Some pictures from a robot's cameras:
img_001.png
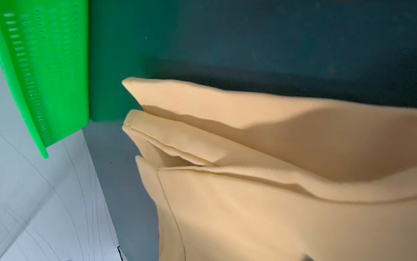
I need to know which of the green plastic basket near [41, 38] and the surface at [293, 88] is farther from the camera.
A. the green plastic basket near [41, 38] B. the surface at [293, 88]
A
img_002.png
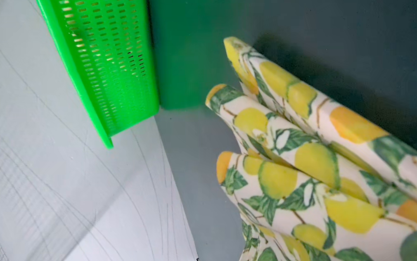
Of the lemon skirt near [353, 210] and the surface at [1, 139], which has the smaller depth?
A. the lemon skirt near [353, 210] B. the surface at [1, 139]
A
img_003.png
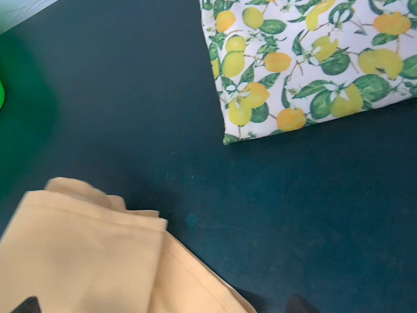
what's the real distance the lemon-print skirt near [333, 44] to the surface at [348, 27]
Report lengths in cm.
1.8 centimeters
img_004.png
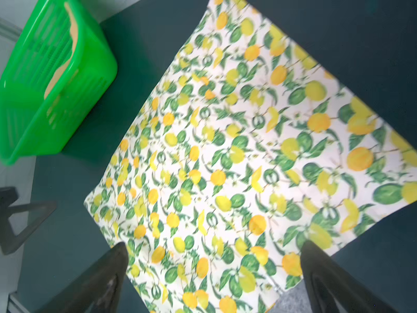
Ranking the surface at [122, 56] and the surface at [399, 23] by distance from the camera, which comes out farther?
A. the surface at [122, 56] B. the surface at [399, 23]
A
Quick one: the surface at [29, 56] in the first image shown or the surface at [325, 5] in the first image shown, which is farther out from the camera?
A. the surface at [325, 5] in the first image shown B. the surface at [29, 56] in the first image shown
B
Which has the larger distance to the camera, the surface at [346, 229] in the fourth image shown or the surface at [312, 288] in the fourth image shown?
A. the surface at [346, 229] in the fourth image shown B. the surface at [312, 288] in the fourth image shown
A
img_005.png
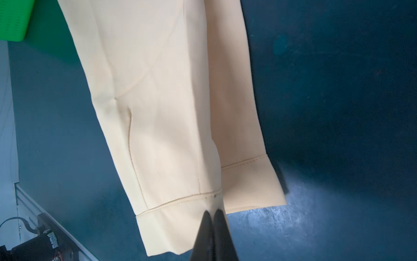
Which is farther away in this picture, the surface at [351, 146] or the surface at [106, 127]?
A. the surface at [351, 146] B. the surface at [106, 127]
B
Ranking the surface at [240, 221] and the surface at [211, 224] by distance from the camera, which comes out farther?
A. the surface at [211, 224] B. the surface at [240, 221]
B
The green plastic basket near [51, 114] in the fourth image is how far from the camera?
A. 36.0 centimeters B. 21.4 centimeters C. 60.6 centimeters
A
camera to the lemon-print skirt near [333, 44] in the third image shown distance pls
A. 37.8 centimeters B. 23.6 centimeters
B
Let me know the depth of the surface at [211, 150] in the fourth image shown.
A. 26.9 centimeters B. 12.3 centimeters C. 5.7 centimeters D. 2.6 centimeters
A
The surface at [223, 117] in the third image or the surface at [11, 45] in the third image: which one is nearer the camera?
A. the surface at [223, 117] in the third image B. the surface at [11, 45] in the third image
A
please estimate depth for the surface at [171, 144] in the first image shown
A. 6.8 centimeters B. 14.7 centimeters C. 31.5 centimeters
B
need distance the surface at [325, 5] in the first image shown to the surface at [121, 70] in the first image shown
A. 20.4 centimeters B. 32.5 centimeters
A
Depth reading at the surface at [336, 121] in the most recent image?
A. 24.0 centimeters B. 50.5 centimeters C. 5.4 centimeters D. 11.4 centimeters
D
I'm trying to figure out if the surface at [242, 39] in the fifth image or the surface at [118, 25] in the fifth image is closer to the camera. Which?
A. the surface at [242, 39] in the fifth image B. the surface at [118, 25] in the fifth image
A
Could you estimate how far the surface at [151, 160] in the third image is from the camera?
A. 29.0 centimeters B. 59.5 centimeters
A
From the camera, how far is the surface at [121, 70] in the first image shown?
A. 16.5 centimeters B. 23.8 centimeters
B
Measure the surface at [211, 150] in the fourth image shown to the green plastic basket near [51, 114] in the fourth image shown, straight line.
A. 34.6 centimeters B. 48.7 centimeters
A
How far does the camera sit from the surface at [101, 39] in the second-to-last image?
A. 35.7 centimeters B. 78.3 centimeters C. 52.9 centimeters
A
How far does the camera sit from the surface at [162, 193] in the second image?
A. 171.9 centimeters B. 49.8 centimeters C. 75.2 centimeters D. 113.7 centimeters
C
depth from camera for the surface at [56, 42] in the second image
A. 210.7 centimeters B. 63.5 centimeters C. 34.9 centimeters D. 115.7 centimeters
C
